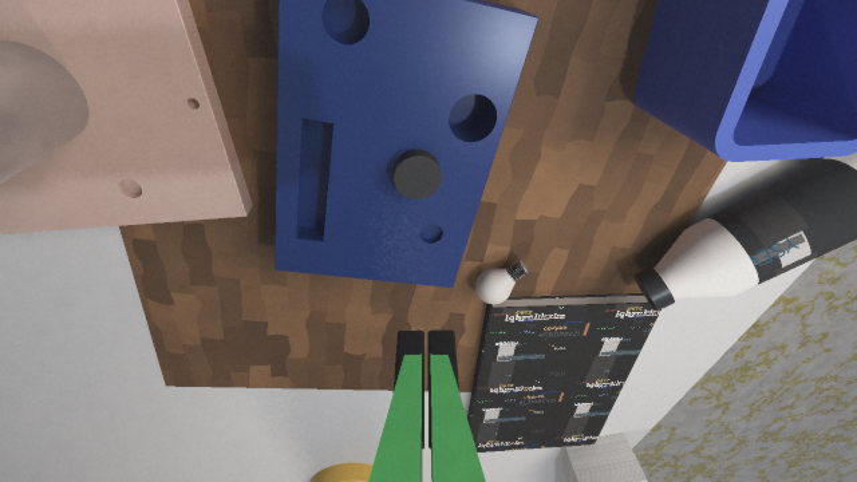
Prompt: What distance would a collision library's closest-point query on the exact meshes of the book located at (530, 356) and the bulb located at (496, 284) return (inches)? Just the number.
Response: 0.4

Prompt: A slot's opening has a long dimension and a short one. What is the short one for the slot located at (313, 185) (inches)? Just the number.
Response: 0.6

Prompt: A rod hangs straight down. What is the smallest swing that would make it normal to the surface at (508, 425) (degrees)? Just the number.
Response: 0

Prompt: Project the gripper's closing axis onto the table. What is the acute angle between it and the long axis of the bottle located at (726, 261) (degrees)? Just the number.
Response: 34

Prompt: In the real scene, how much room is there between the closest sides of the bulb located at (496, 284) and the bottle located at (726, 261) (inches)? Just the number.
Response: 3.1

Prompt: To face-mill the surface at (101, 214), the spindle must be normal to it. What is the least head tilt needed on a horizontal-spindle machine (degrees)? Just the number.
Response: 90

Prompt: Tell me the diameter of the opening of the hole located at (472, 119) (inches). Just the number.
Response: 1.0

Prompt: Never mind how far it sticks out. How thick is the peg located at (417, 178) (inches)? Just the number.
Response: 1.0

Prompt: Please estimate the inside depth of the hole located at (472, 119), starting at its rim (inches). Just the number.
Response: 0.9

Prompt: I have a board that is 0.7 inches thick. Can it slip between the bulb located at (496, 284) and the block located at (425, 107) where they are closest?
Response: Yes.

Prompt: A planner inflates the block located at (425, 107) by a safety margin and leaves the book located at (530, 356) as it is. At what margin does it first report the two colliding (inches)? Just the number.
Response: 2.1

